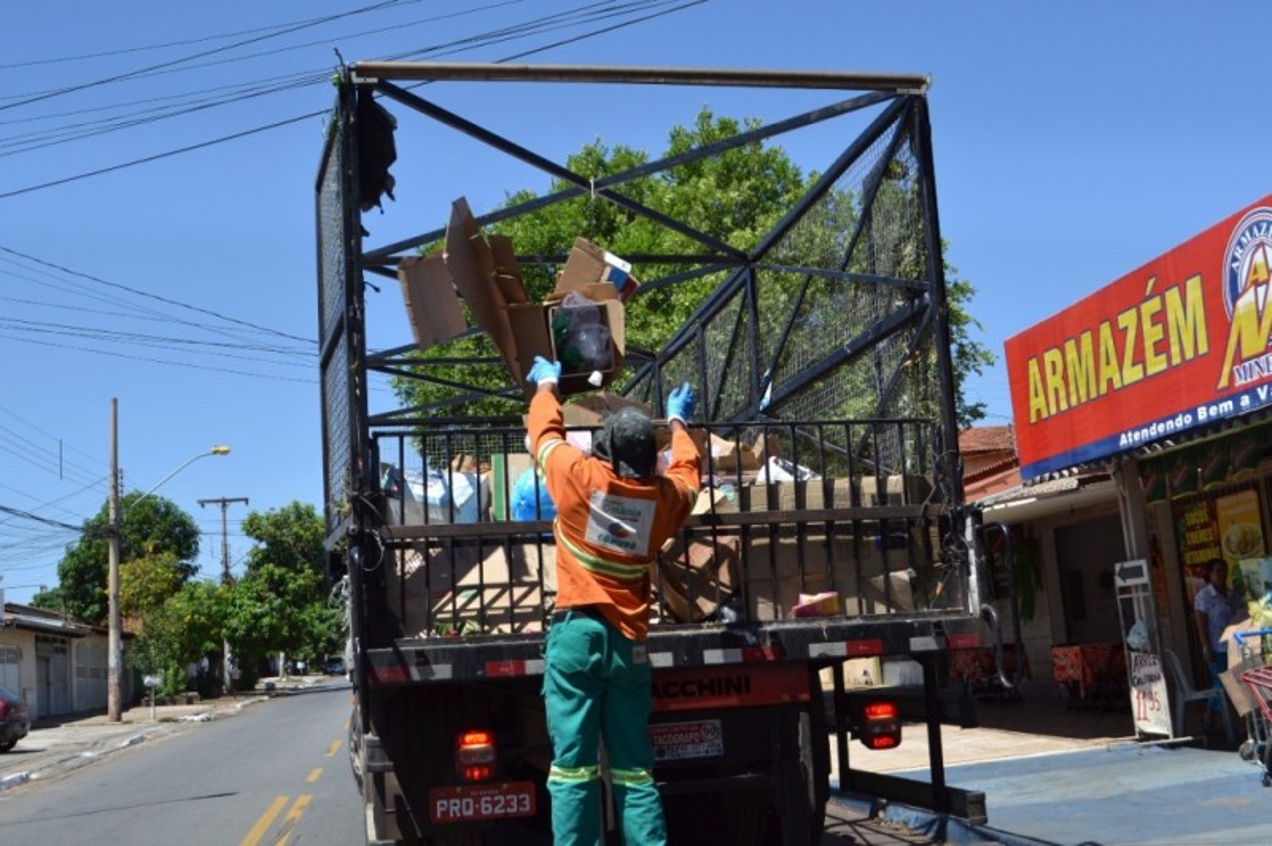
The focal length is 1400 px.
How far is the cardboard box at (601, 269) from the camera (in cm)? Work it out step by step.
Opposite edges: (556, 282), (639, 282)
Real size: about 39.6 cm
Size in pixels = 639 - 556 = 83 px
Depth = focal length * real size / size in pixels = 1400 * 39.6 / 83 = 668.0 cm
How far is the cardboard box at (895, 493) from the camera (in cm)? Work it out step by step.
Opposite edges: (860, 491), (931, 490)
Real size: about 32.6 cm
Size in pixels = sqrt((931 - 860)^2 + (491 - 490)^2) = 71 px
Depth = focal length * real size / size in pixels = 1400 * 32.6 / 71 = 642.8 cm
